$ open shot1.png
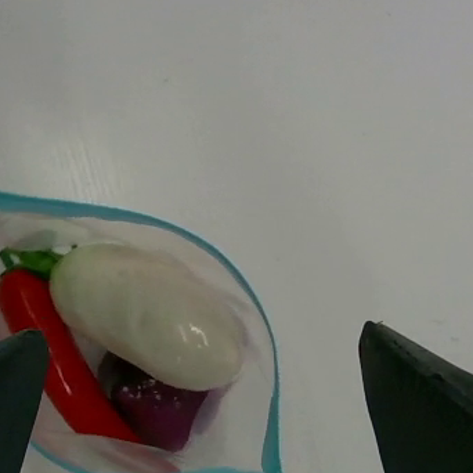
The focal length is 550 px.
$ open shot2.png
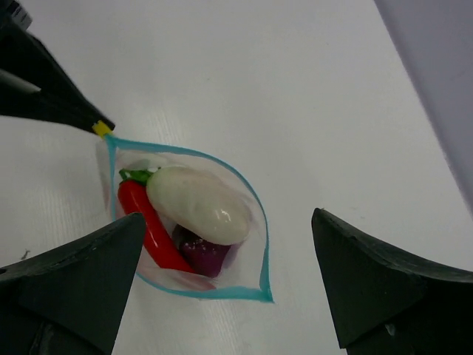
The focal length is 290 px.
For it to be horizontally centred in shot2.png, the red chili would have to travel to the right.
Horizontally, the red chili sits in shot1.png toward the left.
